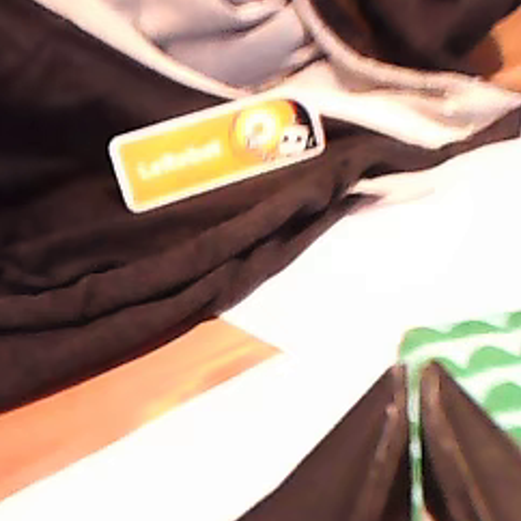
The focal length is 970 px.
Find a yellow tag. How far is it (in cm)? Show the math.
Location: (173, 160)
Endpoints: (119, 177), (312, 116)
Apparent size = sqrt((312 - 119)**2 + (177 - 116)**2) = 202 px
Physical size ~ 9.7 cm
Distance = focal length * physical size / apparent size = 970 * 9.7 / 202 = 46.6 cm
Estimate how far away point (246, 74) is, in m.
0.497
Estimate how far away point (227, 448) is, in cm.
35.5
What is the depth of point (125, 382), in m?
0.380
